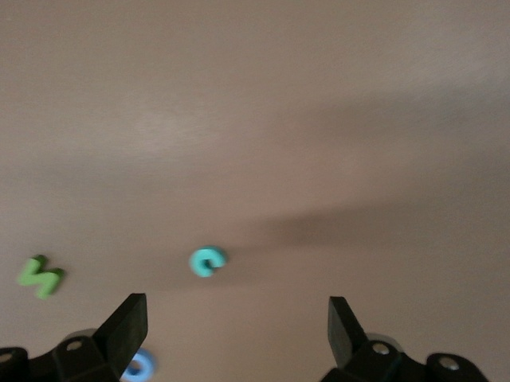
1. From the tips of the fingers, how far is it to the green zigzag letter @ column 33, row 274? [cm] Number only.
22.4
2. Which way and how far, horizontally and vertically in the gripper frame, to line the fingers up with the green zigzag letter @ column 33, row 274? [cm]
left 19.3; down 2.1
